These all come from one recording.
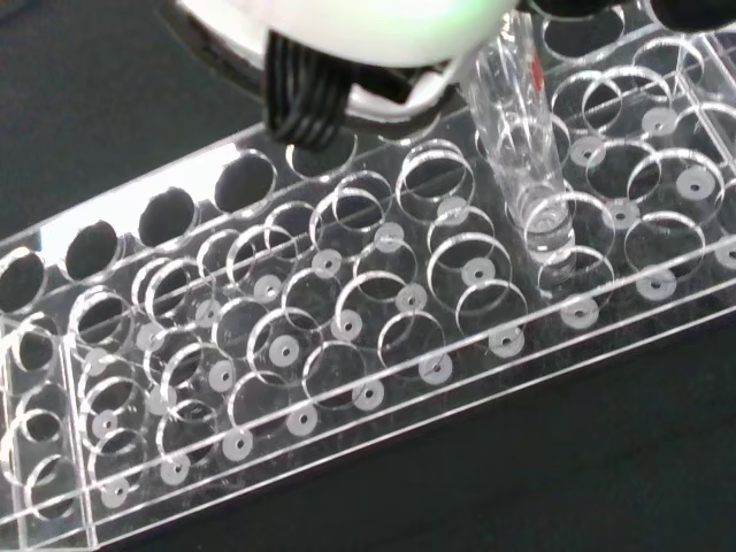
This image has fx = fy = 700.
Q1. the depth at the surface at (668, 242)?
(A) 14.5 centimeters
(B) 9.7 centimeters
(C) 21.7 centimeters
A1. (C) 21.7 centimeters

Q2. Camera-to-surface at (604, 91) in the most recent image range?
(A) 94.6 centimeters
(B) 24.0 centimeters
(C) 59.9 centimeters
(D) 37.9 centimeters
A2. (B) 24.0 centimeters

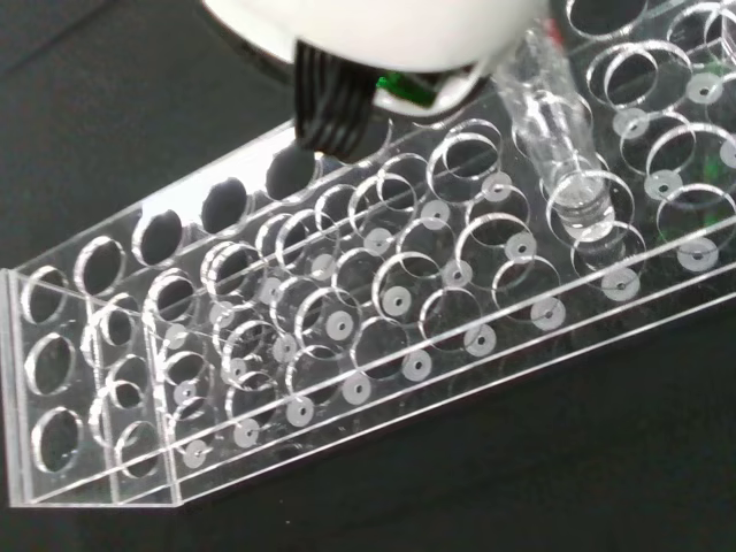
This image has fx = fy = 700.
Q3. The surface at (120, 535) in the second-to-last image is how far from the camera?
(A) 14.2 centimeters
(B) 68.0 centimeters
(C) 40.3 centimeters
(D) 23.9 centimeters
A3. (D) 23.9 centimeters

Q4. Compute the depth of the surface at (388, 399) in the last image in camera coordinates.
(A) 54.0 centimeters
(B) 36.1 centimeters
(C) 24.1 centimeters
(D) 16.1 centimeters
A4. (C) 24.1 centimeters

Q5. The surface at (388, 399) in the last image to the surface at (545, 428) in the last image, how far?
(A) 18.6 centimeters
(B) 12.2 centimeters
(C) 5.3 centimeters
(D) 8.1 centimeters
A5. (C) 5.3 centimeters

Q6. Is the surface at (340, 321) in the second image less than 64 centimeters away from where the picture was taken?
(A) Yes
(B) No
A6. (A) Yes

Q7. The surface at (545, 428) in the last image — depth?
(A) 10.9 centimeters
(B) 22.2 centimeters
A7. (B) 22.2 centimeters

